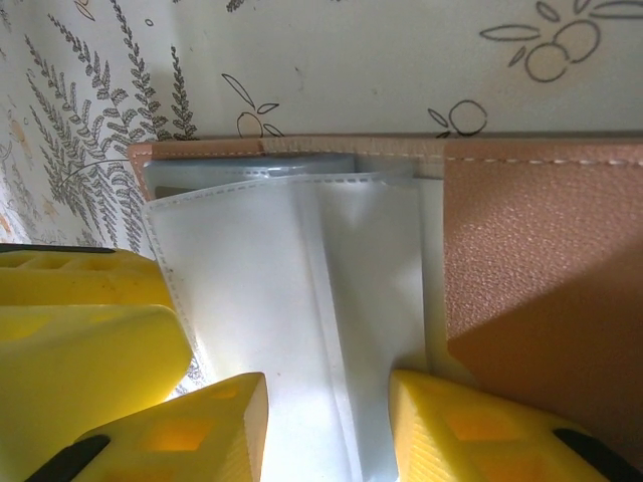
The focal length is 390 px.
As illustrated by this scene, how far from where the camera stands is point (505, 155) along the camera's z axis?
0.193 feet

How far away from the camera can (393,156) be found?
0.07 metres

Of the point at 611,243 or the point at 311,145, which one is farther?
the point at 311,145

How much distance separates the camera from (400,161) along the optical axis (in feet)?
0.23

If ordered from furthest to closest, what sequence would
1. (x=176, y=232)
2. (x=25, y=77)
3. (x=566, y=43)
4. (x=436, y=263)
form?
(x=25, y=77)
(x=176, y=232)
(x=436, y=263)
(x=566, y=43)

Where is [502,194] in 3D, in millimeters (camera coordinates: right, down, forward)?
(27, -7, 60)

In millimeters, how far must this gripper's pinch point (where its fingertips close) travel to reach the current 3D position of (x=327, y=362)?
7

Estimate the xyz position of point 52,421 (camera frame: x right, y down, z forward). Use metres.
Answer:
(-0.046, 0.031, 0.066)

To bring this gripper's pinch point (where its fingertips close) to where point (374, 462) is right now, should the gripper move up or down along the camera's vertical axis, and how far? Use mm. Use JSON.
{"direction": "down", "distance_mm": 25}

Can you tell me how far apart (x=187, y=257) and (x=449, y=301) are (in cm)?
6.6

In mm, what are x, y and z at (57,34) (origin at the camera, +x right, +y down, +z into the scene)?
(-92, -71, 134)

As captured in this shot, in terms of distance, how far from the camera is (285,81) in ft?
0.27

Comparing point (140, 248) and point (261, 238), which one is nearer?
point (261, 238)

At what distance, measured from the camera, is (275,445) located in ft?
0.40

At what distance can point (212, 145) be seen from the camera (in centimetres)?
10.3

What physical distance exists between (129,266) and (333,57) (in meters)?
0.08

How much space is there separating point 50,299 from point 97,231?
0.331 feet

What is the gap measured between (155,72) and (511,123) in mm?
95

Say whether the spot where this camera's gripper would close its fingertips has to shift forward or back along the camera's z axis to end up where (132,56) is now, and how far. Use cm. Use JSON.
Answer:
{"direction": "forward", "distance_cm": 1.8}

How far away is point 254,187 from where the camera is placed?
0.08 metres

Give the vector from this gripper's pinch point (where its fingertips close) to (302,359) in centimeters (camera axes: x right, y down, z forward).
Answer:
(-0.7, -0.5, 0.6)

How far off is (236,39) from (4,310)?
0.07 m

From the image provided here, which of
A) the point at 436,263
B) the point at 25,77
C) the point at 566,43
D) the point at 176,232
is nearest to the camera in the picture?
the point at 566,43

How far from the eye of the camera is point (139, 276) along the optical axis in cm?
10.4

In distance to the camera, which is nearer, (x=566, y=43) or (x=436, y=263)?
(x=566, y=43)

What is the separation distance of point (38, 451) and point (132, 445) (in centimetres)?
1.7

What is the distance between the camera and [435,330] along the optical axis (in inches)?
3.14
